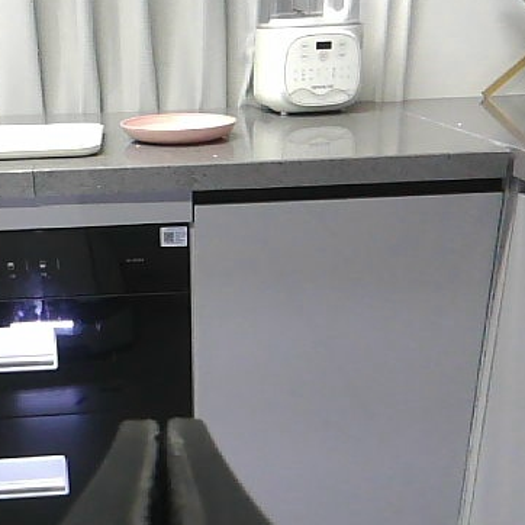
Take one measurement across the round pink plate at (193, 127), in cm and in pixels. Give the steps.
Real size ≈ 17.5 cm
Edges: (125, 131), (232, 125)
Apparent size = √((232 − 125)² + (131 − 125)²) = 107 px
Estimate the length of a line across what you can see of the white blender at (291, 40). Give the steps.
Real size ≈ 20.4 cm
Edges: (255, 40), (360, 40)
Apparent size = 360 − 255 = 105 px
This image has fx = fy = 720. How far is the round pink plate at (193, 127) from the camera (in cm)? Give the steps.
Distance from the camera = focal length × real size ÷ apparent size = 720 × 17.5 ÷ 107 = 117.8 cm
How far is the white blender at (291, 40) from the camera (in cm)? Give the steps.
Distance from the camera = focal length × real size ÷ apparent size = 720 × 20.4 ÷ 105 = 139.9 cm
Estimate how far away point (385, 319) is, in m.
1.131
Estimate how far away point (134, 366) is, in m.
1.151
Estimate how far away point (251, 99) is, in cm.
161.1
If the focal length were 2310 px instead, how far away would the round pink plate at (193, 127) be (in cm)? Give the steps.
Distance from the camera = focal length × real size ÷ apparent size = 2310 × 17.5 ÷ 107 = 377.8 cm
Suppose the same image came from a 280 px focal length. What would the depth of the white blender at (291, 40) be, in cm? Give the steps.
Distance from the camera = focal length × real size ÷ apparent size = 280 × 20.4 ÷ 105 = 54.4 cm
